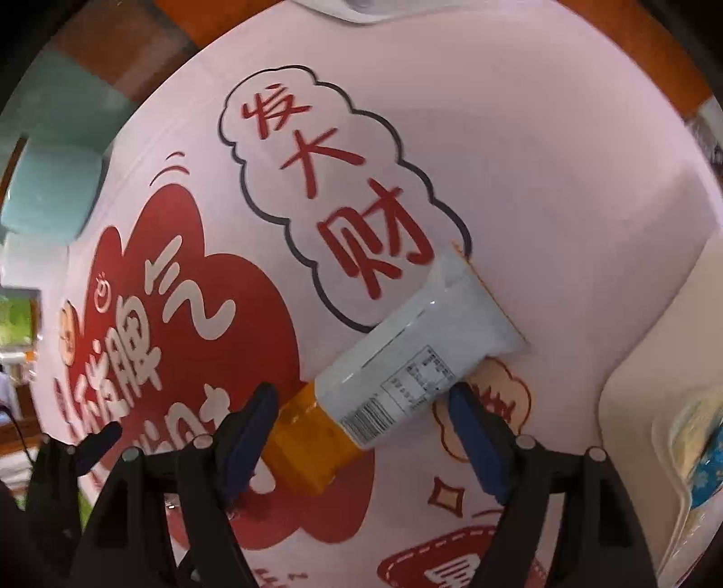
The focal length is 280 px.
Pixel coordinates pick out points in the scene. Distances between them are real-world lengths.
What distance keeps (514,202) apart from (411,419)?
117mm

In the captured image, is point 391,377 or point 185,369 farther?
point 185,369

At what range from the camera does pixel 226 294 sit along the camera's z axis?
0.444 feet

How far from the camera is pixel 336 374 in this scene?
11.4 cm

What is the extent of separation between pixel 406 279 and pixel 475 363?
0.048 metres

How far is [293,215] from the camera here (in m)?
0.130

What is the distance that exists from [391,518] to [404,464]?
0.039 m

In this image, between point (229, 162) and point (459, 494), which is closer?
point (459, 494)

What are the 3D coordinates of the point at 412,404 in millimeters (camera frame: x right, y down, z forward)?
(21, 38, 107)

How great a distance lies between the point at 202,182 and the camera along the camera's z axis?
0.141 m

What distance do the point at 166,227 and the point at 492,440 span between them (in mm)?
210

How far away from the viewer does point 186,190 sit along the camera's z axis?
5.62 inches

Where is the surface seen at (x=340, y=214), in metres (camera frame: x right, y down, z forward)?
(-0.011, -0.046, 0.127)

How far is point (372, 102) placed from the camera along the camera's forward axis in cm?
12.5

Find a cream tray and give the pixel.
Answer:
[641, 407]

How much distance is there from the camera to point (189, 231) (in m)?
0.141

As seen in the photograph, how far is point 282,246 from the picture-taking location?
0.430 feet
